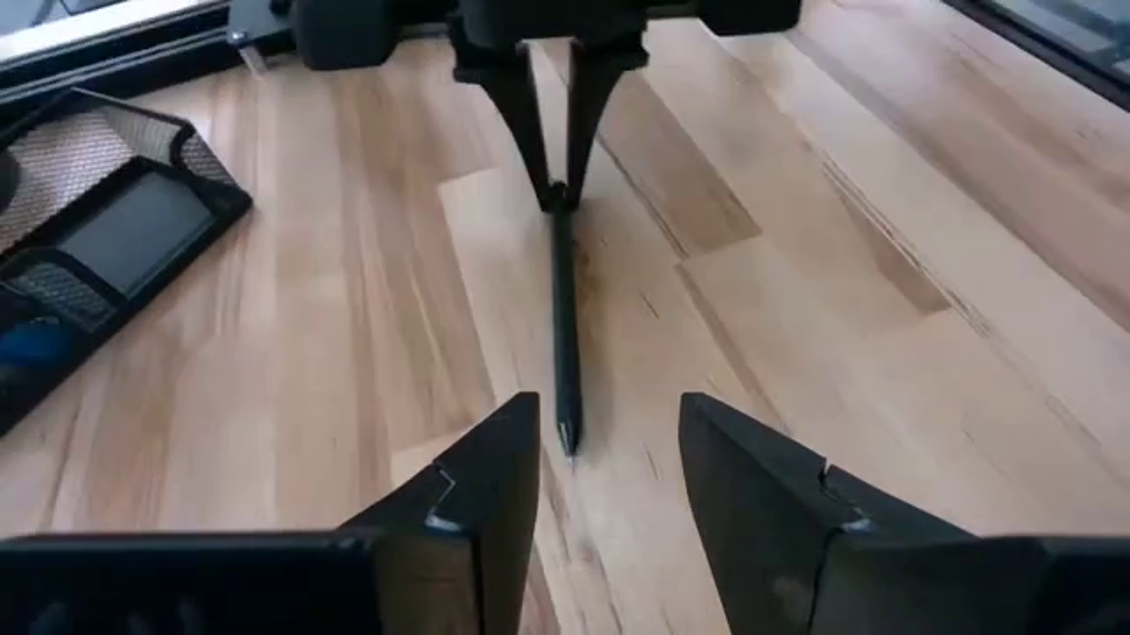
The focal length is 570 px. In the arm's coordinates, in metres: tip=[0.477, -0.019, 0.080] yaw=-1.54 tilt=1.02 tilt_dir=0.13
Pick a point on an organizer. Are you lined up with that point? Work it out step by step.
Organizer: pixel (124, 196)
Spot straight below the gripper: (649, 560)
Gap right in the image: about -0.290 m
Gap up in the image: about 0.211 m
Image right, in the arm's axes = (cos(yaw), sin(yaw)) = (cos(-1.54), sin(-1.54)) = (0.031, -1.000)
Image up, in the arm's axes = (-sin(yaw), cos(yaw)) = (1.000, 0.031)
Move = gap right * image right + gap up * image up = -0.290 * (0.031, -1.000) + 0.211 * (1.000, 0.031) = (0.202, 0.297) m
Target = tip + move = (0.477, -0.019) + (0.202, 0.297) = (0.679, 0.278) m
Length of the move = sqrt(0.202^2 + 0.297^2) = 0.359 m
Lined up (within 0.02 m)? 0.359 >= 0.02, so no
